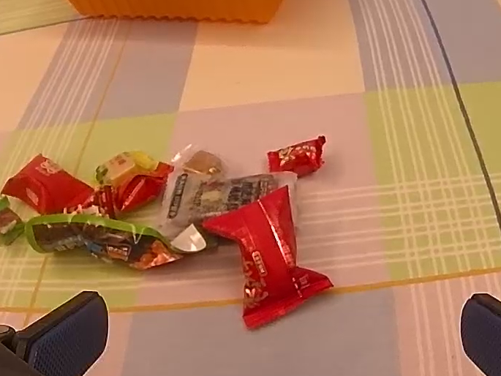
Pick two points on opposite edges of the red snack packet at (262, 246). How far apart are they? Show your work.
Actual size ≈ 6.3 cm
Edge pixels: (244, 206), (291, 310)
Size in pixels = sqrt((291 - 244)^2 + (310 - 206)^2) = 114 px
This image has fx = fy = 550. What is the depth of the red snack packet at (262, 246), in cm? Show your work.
Depth = focal length * actual size / size in pixels = 550 * 6.3 / 114 = 30.4 cm
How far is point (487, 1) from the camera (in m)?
0.501
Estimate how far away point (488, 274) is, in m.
0.296
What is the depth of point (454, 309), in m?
0.283
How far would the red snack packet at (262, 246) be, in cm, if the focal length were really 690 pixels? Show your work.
Depth = focal length * actual size / size in pixels = 690 * 6.3 / 114 = 38.1 cm
